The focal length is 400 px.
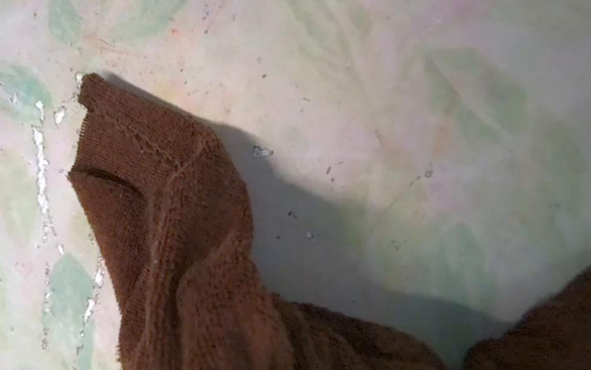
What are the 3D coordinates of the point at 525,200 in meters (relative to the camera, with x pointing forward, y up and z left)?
(0.143, -0.005, -0.068)

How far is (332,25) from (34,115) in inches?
4.69

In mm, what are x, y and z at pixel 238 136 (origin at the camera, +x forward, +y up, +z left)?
(145, 16, 21)

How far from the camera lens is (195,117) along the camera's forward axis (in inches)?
5.75

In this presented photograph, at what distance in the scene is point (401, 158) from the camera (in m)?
0.144

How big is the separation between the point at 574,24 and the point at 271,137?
0.317 feet

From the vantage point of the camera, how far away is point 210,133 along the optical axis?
14.1cm

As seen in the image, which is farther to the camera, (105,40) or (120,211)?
(105,40)

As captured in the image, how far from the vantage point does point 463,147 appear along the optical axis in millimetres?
145

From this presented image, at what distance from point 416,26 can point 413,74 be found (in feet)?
0.050

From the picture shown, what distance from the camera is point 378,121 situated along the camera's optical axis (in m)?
0.146

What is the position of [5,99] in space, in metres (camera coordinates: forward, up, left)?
(0.147, 0.034, 0.120)

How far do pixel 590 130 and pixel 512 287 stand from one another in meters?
0.050

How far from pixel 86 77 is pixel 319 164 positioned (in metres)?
0.095

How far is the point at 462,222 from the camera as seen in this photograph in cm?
14.2

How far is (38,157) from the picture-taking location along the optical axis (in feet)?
0.474

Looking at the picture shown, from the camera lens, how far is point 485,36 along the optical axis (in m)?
0.149

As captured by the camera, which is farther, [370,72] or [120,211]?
[370,72]

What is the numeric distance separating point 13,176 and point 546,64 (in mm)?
192

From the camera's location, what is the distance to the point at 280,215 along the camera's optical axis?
14.2cm
